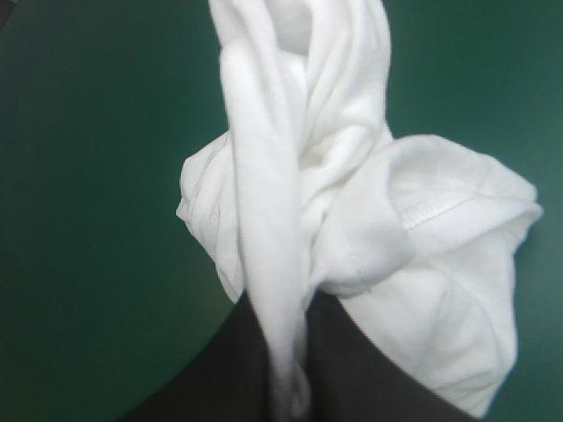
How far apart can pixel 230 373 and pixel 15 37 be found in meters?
0.564

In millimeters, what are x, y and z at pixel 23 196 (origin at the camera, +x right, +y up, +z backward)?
(-240, 14, -419)

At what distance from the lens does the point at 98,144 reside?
0.394m

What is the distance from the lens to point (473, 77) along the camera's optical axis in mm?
262

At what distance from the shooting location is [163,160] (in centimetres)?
35.6

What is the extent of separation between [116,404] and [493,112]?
0.305 metres

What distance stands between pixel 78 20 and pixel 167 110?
0.610ft

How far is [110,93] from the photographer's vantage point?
40.6cm

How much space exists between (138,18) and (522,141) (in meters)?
0.349

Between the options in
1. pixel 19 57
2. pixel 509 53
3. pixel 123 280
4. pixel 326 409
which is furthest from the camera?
pixel 19 57

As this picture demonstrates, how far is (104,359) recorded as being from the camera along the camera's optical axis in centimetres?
32.9

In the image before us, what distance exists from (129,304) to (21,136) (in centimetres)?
23.6

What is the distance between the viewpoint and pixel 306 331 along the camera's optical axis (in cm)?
9.5

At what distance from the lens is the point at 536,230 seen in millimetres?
226

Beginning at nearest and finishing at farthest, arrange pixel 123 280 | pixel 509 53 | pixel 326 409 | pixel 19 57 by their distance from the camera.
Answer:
pixel 326 409
pixel 509 53
pixel 123 280
pixel 19 57

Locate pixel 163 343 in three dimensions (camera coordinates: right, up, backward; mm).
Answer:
(-80, -90, -310)

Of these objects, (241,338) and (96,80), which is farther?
(96,80)

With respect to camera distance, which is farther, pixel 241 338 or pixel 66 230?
pixel 66 230

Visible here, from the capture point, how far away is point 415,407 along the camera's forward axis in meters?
0.064

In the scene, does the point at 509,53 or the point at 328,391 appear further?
the point at 509,53

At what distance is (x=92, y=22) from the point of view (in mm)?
448

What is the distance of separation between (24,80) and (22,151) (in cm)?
8.9

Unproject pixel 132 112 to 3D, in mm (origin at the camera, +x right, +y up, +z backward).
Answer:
(-130, 86, -388)
